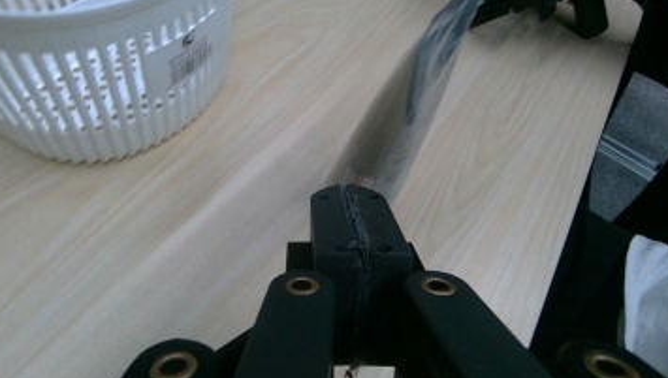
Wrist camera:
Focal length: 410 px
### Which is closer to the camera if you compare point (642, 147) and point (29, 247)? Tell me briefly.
Point (29, 247) is in front.

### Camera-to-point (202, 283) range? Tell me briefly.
Somewhere near 203 mm.

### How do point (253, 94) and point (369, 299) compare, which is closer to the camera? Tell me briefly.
Closer: point (369, 299)

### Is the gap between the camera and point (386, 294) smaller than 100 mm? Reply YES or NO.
YES

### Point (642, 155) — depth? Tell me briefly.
Close to 1359 mm.

